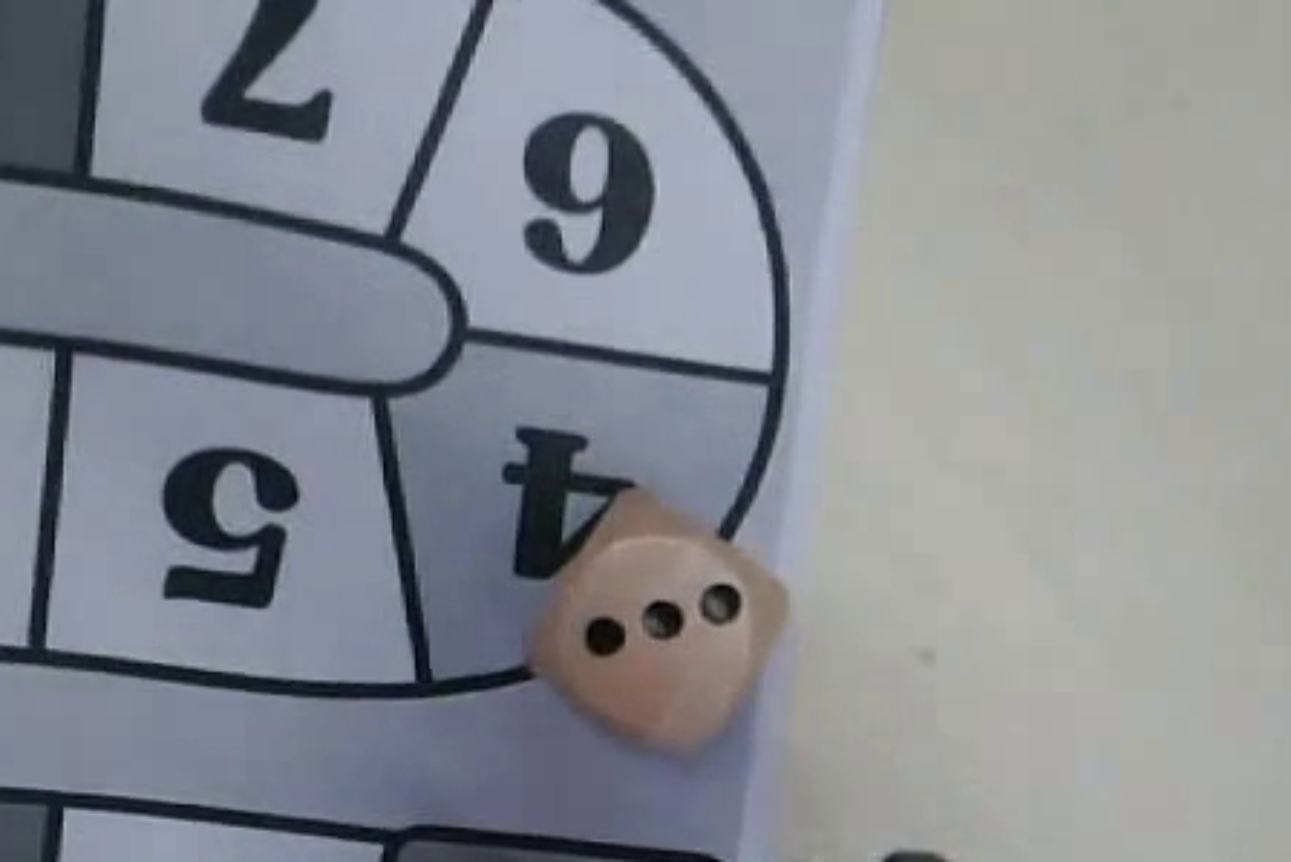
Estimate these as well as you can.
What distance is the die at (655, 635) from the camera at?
Roughly 19.4cm.

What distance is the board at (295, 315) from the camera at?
Roughly 21.2cm.

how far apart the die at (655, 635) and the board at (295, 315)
approx 7.5cm

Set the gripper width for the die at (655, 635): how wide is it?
I'd say 3.0cm.

